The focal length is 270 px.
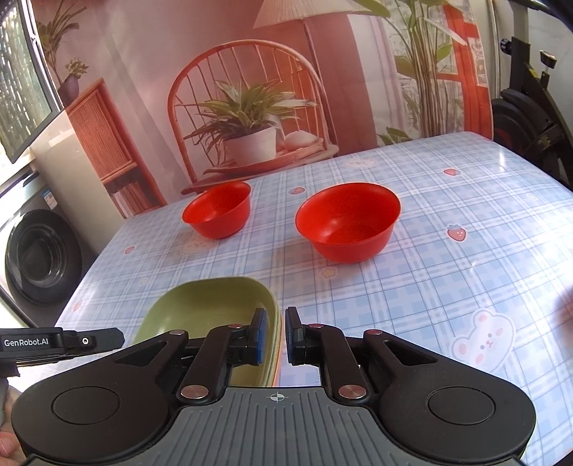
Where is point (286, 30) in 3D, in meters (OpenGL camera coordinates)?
(0.028, 0.520, -0.476)

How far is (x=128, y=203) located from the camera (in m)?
0.800

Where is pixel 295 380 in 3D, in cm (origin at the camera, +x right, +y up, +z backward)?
(1.8, -11.1, -20.9)

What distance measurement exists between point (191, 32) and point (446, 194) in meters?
0.661

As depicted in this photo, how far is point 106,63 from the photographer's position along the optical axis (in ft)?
1.634

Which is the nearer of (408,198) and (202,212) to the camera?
(408,198)

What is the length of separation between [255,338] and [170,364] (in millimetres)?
34

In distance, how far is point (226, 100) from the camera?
0.601 metres

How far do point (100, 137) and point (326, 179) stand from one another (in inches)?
27.21

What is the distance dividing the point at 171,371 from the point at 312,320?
19.8cm

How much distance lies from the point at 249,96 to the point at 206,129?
150 mm

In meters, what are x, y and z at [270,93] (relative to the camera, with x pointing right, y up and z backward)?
(-0.011, 0.391, -0.589)

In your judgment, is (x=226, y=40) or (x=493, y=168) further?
(x=226, y=40)

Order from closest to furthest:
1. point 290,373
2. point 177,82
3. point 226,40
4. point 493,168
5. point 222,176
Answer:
point 290,373
point 493,168
point 226,40
point 177,82
point 222,176

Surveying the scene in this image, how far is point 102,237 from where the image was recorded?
1.331m

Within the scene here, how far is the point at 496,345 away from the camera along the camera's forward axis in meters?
0.158

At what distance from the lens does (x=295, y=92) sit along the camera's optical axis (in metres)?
0.587

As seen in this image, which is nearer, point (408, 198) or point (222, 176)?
point (408, 198)

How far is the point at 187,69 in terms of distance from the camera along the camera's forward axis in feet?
1.771

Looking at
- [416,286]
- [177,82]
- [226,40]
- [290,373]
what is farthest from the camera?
[177,82]

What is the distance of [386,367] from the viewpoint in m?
0.065

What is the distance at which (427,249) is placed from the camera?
26.7cm

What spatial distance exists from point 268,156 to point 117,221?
1.000 meters
